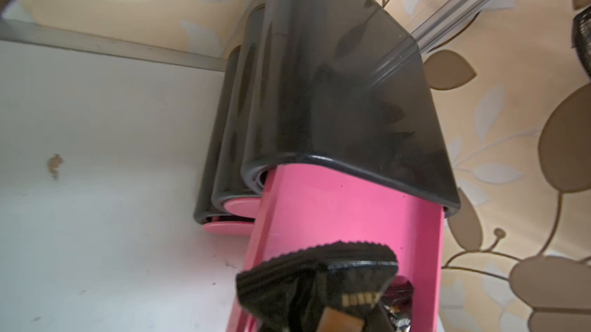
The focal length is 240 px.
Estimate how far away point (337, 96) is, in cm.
14.8
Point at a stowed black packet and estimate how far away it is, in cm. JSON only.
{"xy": [302, 283], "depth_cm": 7.2}
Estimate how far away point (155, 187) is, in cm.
22.4
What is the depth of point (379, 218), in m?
0.204
